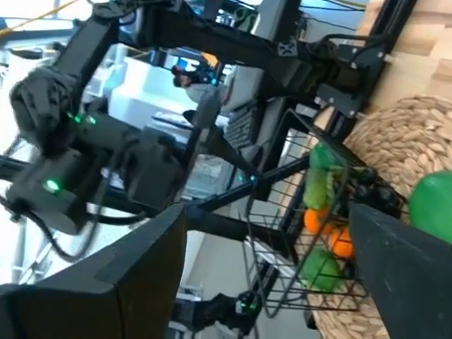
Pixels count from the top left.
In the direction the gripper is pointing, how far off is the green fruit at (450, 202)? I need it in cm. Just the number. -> 16
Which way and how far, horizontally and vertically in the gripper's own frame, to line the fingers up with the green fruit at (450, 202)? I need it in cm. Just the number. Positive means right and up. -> [18, -8]
